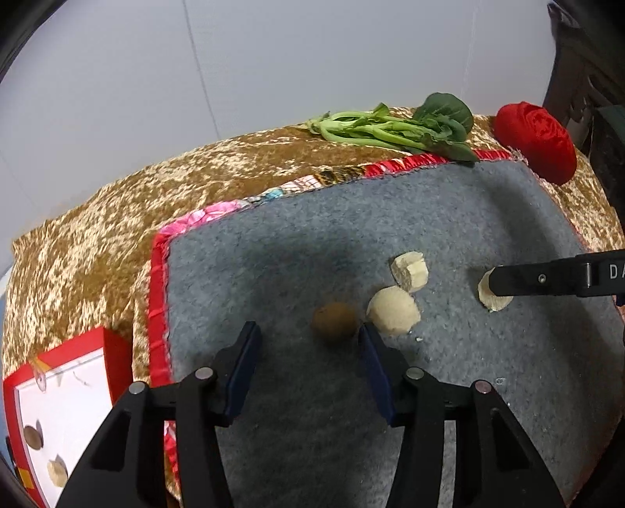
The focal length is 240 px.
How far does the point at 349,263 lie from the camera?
147 mm

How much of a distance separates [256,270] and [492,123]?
0.464 metres

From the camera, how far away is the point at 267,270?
0.143 meters

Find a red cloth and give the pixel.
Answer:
(539,140)

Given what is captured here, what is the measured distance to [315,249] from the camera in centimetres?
15.1

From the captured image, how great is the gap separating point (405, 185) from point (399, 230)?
1.84 inches

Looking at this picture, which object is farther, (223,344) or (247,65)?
(247,65)

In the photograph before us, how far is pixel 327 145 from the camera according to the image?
0.683 feet

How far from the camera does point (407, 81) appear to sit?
238 millimetres

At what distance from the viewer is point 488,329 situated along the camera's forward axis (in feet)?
0.403

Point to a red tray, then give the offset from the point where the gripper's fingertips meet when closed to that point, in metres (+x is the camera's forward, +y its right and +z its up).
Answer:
(118, 352), offset (-0.025, -0.117, -0.019)

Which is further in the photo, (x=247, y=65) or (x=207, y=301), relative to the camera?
(x=247, y=65)

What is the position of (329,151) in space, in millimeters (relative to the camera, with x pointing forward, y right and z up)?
(205, 18, 104)

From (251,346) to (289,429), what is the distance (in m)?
0.049

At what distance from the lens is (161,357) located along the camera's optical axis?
0.112 metres

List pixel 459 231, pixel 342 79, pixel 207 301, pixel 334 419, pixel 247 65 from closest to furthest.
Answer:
pixel 334 419, pixel 207 301, pixel 459 231, pixel 247 65, pixel 342 79

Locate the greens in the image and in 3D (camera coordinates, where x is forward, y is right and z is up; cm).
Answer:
[398, 126], at (20.1, 8.8, 13.8)

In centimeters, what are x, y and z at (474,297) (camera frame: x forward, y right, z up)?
(13.5, 11.2, -2.2)

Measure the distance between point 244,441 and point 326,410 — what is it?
4.5cm

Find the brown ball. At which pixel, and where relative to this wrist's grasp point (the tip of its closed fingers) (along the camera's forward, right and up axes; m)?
(335, 321), offset (-0.018, 0.012, 0.008)

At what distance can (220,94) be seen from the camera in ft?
0.648
